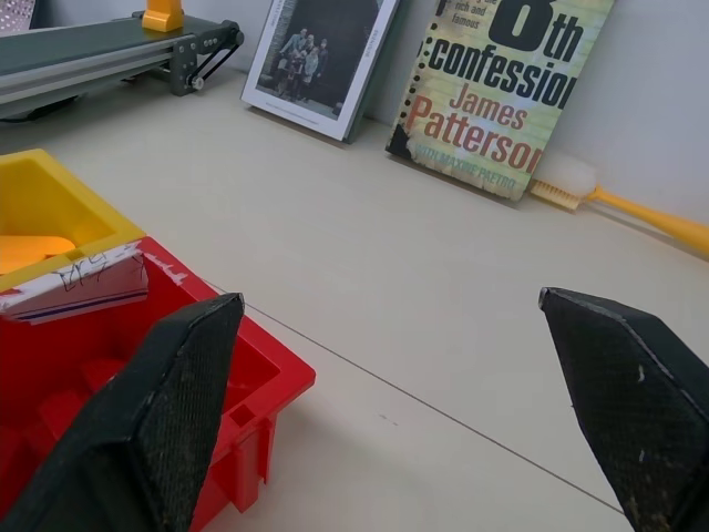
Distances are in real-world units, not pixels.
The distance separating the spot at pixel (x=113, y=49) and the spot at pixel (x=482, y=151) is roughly 42.7 centimeters.
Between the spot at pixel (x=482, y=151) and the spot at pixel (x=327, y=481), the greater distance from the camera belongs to the spot at pixel (x=482, y=151).
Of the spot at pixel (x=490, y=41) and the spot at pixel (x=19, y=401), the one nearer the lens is the spot at pixel (x=19, y=401).
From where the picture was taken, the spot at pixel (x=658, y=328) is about 7.3 centimeters away.
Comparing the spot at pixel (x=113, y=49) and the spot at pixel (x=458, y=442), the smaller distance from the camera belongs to the spot at pixel (x=458, y=442).
